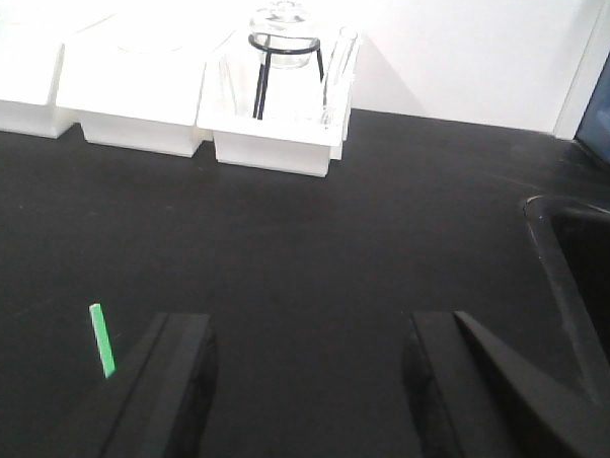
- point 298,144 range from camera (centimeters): 54.2
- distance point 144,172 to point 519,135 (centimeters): 50.4
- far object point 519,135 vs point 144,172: point 519,135
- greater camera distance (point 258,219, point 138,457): point 258,219
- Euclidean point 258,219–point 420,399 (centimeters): 40.7
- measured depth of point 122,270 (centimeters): 42.8
